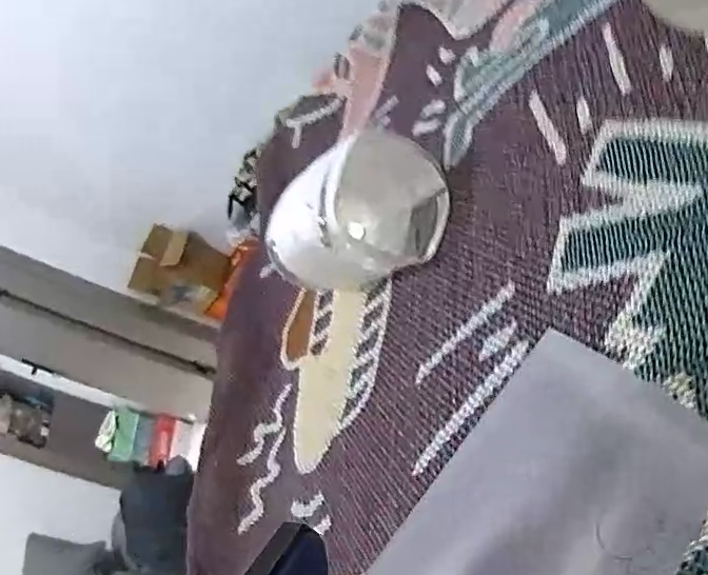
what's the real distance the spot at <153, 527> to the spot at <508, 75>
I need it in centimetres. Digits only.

146.6

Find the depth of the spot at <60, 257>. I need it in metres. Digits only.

2.688

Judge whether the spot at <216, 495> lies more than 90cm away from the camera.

No

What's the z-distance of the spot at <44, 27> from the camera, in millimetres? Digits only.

1889

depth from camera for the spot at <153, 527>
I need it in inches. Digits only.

58.4

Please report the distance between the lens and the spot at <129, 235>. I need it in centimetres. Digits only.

273.1

